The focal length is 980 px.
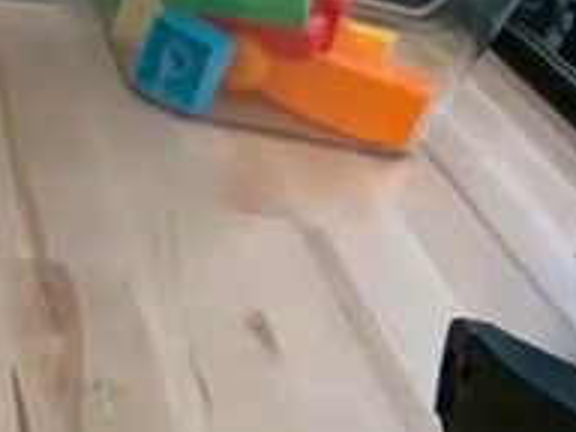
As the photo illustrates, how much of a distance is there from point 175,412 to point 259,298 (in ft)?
0.23

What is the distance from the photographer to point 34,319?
0.27 m

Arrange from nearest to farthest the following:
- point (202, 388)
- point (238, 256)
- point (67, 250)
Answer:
point (202, 388) → point (67, 250) → point (238, 256)

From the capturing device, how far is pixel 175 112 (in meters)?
0.42

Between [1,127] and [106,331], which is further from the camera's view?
[1,127]

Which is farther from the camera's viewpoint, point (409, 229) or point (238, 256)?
point (409, 229)

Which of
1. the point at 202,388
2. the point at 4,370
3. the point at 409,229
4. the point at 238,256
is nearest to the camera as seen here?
the point at 4,370

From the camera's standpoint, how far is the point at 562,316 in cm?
40.4

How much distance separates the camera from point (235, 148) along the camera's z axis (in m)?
0.42

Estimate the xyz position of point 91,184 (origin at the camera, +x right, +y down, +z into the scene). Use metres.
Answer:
(-0.071, -0.012, 0.347)

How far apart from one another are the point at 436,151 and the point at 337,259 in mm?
143

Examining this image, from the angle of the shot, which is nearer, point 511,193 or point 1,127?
point 1,127

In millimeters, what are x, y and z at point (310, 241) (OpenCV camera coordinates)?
(7, 10, 376)

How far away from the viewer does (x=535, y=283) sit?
0.42 m

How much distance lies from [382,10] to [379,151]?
0.219 feet

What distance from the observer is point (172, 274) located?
321 millimetres

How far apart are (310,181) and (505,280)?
0.09 metres

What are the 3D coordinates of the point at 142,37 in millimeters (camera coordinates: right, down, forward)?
(-64, -79, 424)

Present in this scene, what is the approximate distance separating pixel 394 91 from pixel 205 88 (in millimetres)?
90

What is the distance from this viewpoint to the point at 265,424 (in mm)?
280

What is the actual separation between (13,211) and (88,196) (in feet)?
0.11

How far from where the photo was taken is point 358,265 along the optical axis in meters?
0.38

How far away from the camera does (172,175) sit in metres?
0.38
